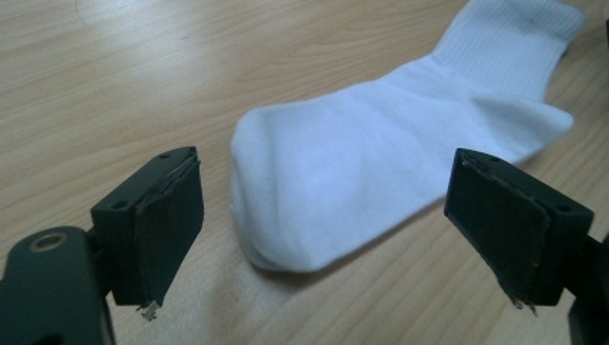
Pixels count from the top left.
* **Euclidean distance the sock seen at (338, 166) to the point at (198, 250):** 7 cm
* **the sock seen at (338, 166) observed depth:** 15 cm
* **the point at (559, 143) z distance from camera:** 18 cm
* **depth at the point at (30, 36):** 20 cm
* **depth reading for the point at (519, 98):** 17 cm
